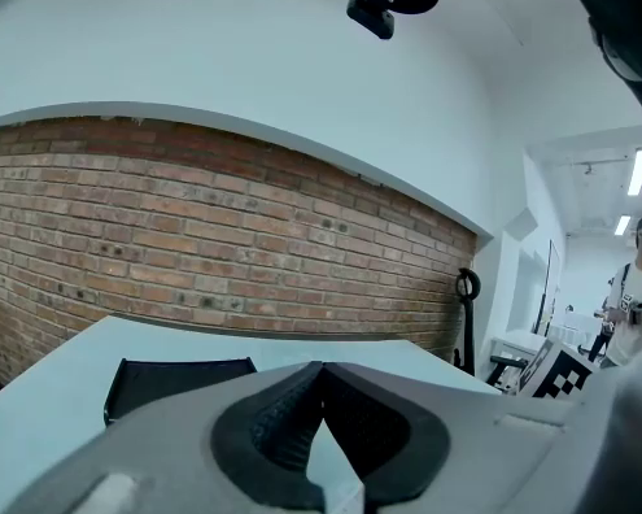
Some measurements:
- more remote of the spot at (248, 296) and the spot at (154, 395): The spot at (248, 296).
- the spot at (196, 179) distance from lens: 22.2 inches.
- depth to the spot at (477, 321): 41.3 inches.
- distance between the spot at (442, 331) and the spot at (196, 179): 57.8 inches.
